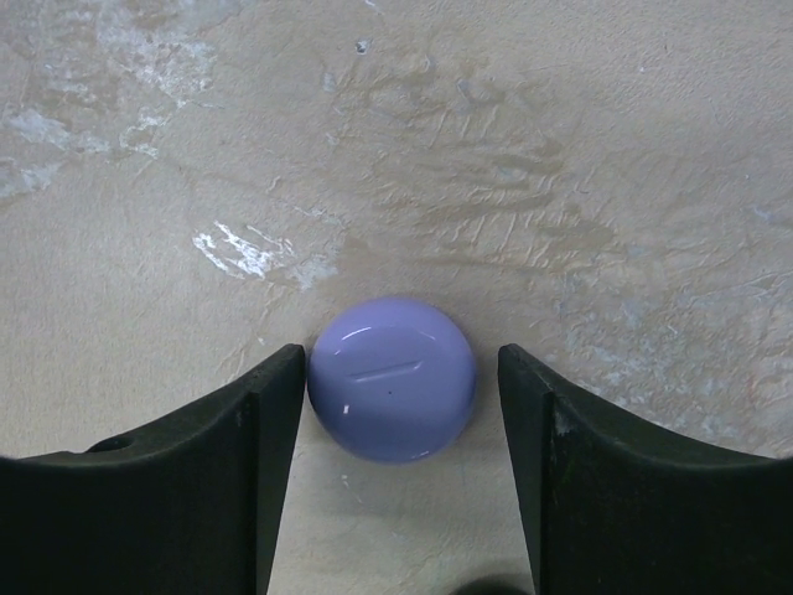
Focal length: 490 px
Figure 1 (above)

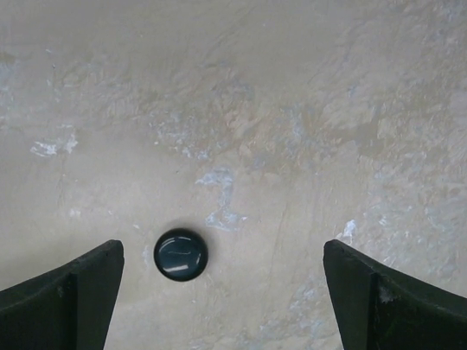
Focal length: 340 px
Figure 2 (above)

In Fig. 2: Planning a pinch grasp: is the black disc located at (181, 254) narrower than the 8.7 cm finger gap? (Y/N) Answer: Y
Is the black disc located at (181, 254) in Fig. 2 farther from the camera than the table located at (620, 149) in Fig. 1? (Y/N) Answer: Y
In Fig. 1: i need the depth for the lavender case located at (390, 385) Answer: 13.3 cm
